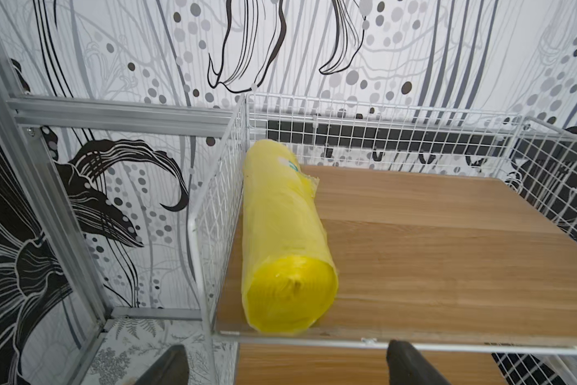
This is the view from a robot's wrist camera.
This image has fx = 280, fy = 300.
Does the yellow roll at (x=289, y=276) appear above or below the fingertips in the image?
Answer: above
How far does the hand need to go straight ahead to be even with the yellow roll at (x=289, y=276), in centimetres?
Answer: 4
